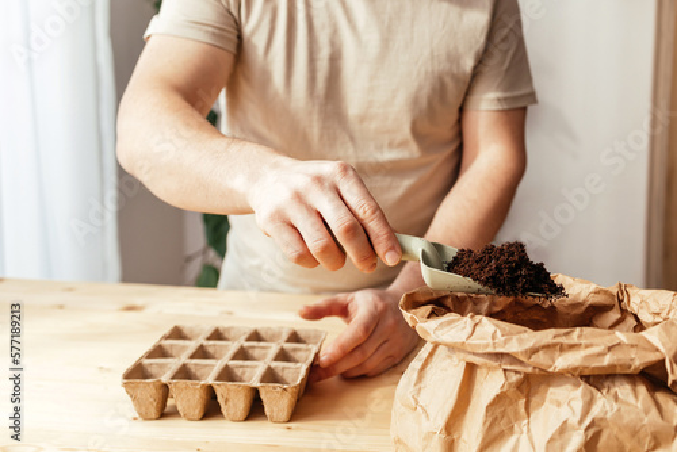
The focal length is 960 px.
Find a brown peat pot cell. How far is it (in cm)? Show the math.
Pixel: (222, 370)
Opposite edges: (122, 380), (314, 359)
Apparent size = √((314 - 122)² + (380 - 359)²) = 193 px
Actual size ≈ 17.6 cm
Depth = focal length × actual size / apparent size = 960 × 17.6 / 193 = 87.5 cm
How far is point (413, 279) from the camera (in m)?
1.06
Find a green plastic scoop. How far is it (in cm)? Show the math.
Pixel: (436, 265)
Opposite edges: (396, 234), (493, 292)
Apparent size = √((493 - 396)² + (292 - 234)²) = 113 px
Actual size ≈ 9.8 cm
Depth = focal length × actual size / apparent size = 960 × 9.8 / 113 = 83.3 cm
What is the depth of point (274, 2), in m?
1.19
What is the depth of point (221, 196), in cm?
95.4
